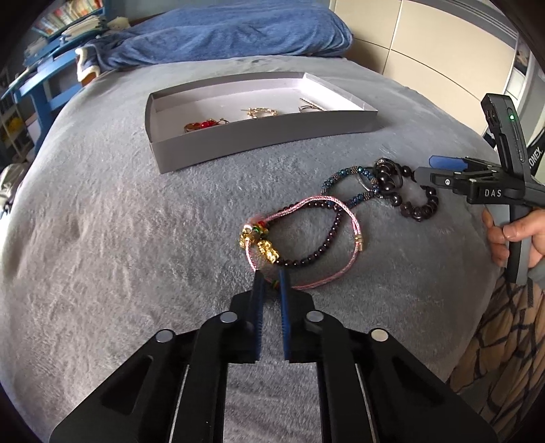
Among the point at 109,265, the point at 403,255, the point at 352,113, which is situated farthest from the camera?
the point at 352,113

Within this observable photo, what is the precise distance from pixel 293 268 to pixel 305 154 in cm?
12.9

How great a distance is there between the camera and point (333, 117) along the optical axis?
215mm

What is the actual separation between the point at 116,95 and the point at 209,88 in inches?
12.80

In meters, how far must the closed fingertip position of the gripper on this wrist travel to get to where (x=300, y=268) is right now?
0.019

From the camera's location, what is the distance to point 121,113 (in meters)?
0.274

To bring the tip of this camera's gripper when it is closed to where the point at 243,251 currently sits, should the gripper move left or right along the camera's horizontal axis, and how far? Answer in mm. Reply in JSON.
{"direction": "left", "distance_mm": 19}

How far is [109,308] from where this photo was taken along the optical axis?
0.323ft

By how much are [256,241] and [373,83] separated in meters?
0.745

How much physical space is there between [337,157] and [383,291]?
0.149 metres

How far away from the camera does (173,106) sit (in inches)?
10.72

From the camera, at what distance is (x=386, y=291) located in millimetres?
122

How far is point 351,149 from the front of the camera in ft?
0.748

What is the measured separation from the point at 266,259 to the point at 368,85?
0.671 metres

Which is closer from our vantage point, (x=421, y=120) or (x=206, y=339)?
(x=206, y=339)

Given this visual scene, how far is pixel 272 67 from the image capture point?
1.597ft

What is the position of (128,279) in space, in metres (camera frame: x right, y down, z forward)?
(-0.096, 0.036, 0.113)

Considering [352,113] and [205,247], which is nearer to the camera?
[205,247]

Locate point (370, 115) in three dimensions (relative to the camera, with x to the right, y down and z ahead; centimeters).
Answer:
(13.5, -15.3, 23.9)

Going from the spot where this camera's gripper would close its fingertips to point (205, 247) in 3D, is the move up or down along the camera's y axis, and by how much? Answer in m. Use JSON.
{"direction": "up", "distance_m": 0.020}

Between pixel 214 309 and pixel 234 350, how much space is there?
0.172 feet

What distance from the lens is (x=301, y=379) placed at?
8.9 centimetres

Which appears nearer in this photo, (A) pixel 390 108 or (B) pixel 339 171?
(B) pixel 339 171

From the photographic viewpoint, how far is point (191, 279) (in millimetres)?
120

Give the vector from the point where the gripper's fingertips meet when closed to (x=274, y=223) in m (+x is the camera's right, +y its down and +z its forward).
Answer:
(0.001, -0.036, 0.023)

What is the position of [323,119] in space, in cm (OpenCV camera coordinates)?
(5.7, -11.9, 21.2)

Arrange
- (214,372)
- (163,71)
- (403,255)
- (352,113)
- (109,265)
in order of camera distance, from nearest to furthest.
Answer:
(214,372) < (109,265) < (403,255) < (352,113) < (163,71)
